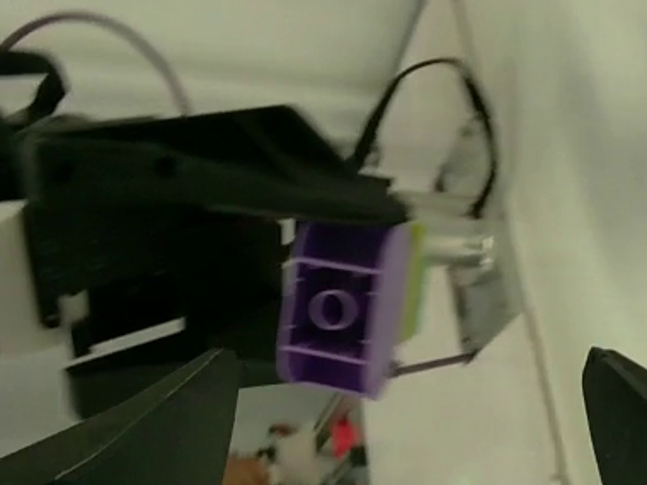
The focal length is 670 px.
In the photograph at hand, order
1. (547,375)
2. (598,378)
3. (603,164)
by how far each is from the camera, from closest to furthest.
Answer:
(598,378)
(603,164)
(547,375)

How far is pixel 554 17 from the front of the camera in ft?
1.575

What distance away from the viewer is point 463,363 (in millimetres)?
620

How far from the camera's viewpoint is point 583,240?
0.432 m

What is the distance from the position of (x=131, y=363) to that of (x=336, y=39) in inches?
26.89

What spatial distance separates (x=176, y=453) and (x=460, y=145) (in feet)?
1.847

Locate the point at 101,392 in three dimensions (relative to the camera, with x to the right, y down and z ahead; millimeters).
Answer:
(-82, 56, 263)

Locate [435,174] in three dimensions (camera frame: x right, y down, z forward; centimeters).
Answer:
(11.8, -7.2, 70.2)

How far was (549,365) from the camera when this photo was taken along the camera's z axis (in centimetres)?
47.1

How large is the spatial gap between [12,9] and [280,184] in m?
0.734

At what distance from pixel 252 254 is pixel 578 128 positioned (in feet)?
0.860

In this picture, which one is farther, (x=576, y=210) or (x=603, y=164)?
(x=576, y=210)

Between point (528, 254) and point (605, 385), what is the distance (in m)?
0.395

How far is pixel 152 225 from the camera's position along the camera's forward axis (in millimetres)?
270

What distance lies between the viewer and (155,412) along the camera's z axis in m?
0.108

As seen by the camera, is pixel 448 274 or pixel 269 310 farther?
pixel 448 274

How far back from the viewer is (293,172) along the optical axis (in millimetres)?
251

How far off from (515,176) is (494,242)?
60mm

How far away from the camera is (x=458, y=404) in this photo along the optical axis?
629 millimetres

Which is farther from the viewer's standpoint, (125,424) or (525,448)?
(525,448)

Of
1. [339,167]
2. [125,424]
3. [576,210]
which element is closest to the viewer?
[125,424]

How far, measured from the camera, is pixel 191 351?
0.898 feet

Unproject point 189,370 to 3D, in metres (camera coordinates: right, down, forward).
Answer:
(-0.025, 0.024, 0.131)
